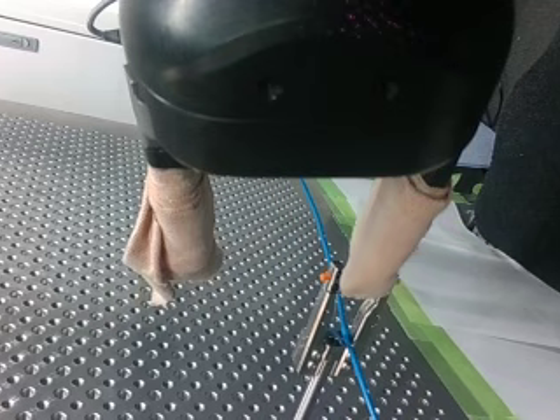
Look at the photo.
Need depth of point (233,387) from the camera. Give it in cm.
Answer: Approximately 38.2 cm.
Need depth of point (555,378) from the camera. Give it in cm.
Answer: Approximately 53.4 cm.
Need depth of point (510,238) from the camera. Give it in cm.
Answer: Approximately 87.6 cm.
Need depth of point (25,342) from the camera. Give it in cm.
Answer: Approximately 36.2 cm.
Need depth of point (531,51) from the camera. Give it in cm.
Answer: Approximately 114.2 cm.
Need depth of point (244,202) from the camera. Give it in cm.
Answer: Approximately 68.7 cm.
